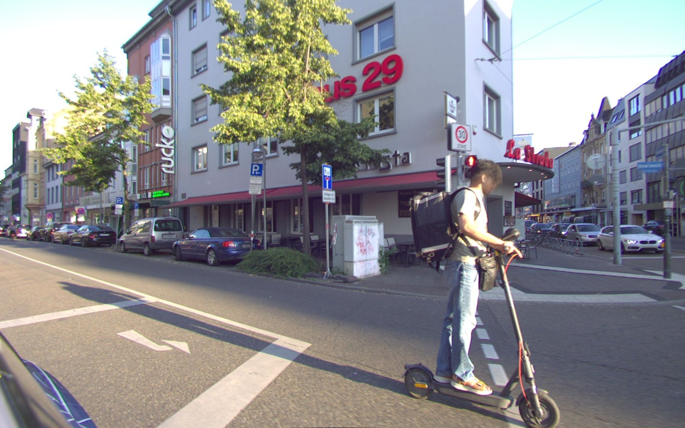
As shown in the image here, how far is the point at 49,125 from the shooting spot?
5107 centimetres

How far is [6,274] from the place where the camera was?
35.3ft

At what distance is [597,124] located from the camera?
63.3 m

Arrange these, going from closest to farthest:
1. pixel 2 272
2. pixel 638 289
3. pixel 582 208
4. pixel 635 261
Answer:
pixel 638 289 → pixel 2 272 → pixel 635 261 → pixel 582 208

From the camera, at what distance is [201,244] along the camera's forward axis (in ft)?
42.4

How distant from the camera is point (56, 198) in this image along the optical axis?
47095mm

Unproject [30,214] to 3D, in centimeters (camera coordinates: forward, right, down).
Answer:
(5419, -4677, 18)

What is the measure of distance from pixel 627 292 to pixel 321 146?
8550mm

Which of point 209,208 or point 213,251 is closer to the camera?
point 213,251

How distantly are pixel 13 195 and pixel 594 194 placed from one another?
358 ft

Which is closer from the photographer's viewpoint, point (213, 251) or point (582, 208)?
point (213, 251)

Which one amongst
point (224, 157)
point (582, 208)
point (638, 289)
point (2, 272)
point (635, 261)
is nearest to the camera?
point (638, 289)

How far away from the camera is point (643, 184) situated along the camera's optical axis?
159ft

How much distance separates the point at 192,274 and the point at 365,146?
6.78m

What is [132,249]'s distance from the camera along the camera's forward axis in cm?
1749

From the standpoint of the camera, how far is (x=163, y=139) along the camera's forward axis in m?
24.0

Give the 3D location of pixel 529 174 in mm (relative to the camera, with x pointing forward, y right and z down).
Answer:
(12959, 7000, -1338)

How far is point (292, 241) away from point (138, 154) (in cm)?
1934

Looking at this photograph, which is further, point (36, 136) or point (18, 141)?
point (18, 141)

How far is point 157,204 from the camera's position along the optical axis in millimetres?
24225

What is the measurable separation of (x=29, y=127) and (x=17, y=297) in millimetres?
78112

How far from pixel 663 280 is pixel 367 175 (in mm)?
9191

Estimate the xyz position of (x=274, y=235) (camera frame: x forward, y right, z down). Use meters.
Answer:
(17.64, -3.12, 1.11)
